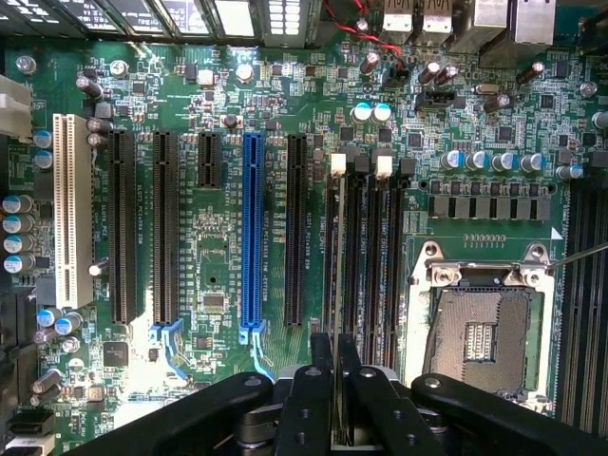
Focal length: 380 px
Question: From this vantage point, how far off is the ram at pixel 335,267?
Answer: Somewhere near 18.3 centimetres.

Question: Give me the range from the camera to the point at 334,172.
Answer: 16.5 centimetres from the camera.

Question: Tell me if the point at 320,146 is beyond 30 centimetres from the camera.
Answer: no

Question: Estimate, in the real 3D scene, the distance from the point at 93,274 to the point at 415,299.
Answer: That's roughly 15.3 centimetres.

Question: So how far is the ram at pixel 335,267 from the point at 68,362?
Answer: Around 13.9 centimetres.

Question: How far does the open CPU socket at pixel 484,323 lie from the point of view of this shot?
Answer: 18.8 centimetres.

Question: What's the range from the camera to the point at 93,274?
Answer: 16.8 centimetres.

